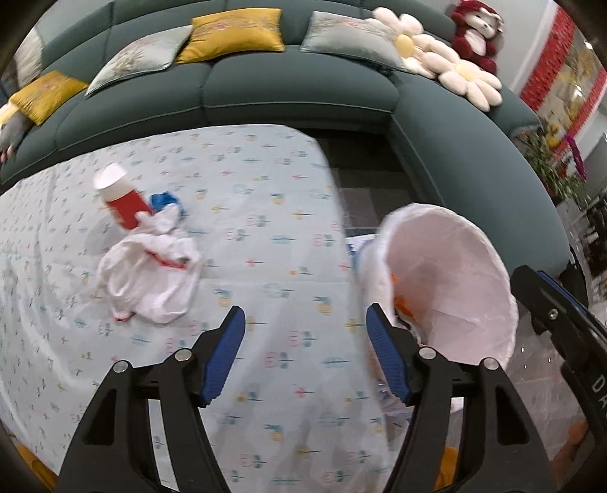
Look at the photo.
> Hey, which is nearer the camera, the surface at (x=217, y=324) or the surface at (x=324, y=268)?
the surface at (x=217, y=324)
> which is deeper the surface at (x=388, y=210) or the surface at (x=400, y=255)
the surface at (x=388, y=210)
> Of the surface at (x=120, y=169) and the surface at (x=487, y=344), which sits deeper in the scene?
the surface at (x=487, y=344)
> how far away is the surface at (x=185, y=257) from the camera in this shot
about 211mm
